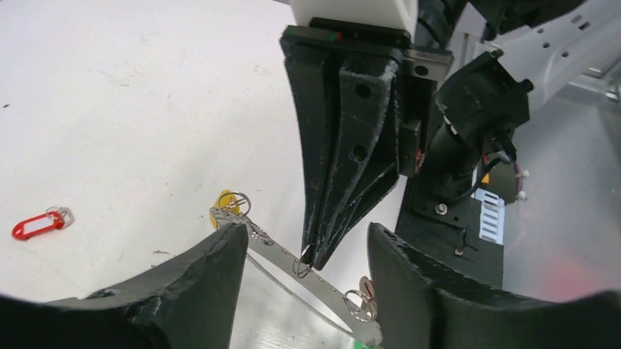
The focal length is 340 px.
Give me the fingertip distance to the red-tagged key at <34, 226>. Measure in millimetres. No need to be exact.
357 mm.
